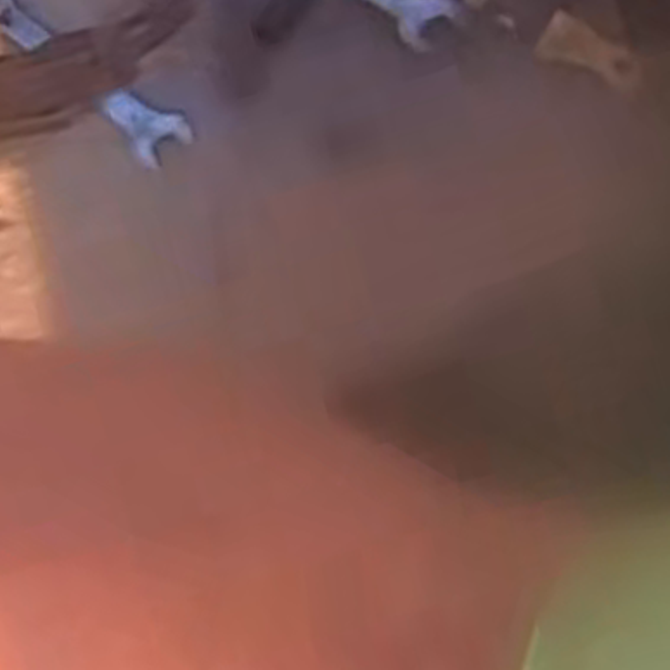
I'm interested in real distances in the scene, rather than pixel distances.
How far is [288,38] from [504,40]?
5.23 inches

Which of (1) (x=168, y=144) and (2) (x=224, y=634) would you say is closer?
(2) (x=224, y=634)

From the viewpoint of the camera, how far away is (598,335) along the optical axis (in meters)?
0.562

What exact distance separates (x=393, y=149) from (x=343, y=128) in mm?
36

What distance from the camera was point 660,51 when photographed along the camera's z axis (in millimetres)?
825

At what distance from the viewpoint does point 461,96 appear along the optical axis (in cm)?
82.6

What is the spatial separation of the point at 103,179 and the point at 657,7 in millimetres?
351

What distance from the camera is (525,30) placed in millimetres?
843

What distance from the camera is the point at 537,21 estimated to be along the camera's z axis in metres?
0.845

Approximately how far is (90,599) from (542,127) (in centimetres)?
61.6

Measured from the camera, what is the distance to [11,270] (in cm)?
81.7

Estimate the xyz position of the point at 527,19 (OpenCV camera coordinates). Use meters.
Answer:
(0.117, -0.193, 0.846)

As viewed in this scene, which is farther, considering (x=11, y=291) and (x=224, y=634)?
(x=11, y=291)

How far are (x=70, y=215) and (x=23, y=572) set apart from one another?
58.3 cm

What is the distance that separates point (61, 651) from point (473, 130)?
0.615m

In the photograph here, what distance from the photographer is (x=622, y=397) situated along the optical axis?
0.529 m

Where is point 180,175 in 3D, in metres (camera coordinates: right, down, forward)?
(-0.091, -0.094, 0.816)

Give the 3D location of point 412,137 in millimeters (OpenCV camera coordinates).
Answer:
(46, -116, 812)

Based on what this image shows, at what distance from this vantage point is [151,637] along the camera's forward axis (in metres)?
0.232

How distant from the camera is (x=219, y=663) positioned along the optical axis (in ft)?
0.767
